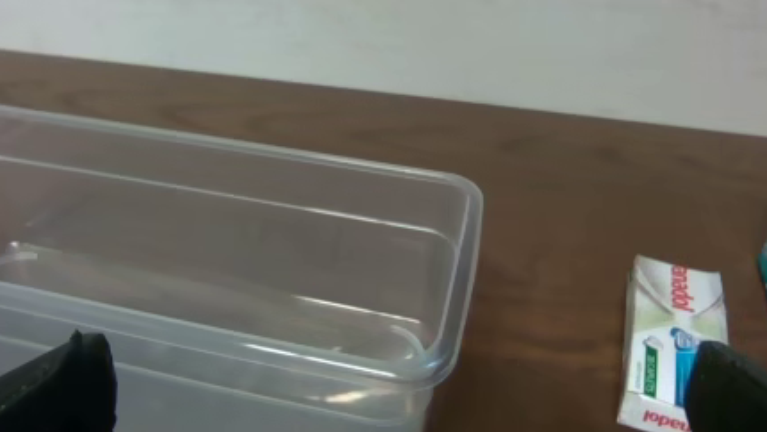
- Is the fingertip distance to the container at (264, 265) shorter than 10 cm?
- Nope
